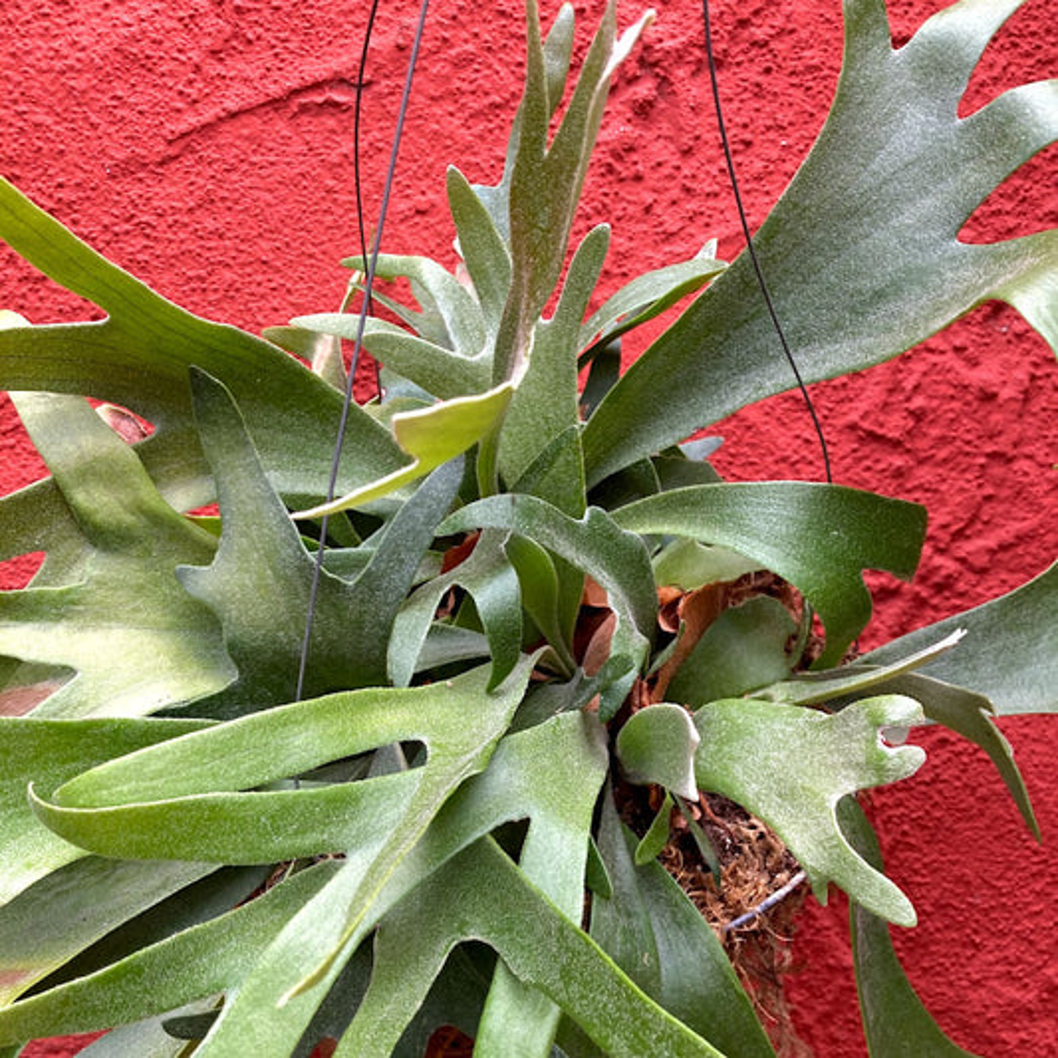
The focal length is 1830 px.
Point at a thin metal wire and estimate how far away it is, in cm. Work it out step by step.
Position in the image: (767, 904)
Endpoints: (725, 931), (804, 876)
Apparent span = √((804 − 725)² + (931 − 876)²) = 96 px
Actual span ≈ 5.1 cm
Depth = focal length × actual span ÷ apparent span = 1830 × 5.1 ÷ 96 = 97.2 cm
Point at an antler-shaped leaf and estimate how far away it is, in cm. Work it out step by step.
Position in the image: (284, 576)
Endpoints: (201, 374), (348, 683)
Apparent span = √((348 − 201)² + (683 − 374)²) = 342 px
Actual span ≈ 16.8 cm
Depth = focal length × actual span ÷ apparent span = 1830 × 16.8 ÷ 342 = 89.9 cm
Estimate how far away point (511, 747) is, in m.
0.869
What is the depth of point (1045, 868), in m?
1.220
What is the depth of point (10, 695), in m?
0.975
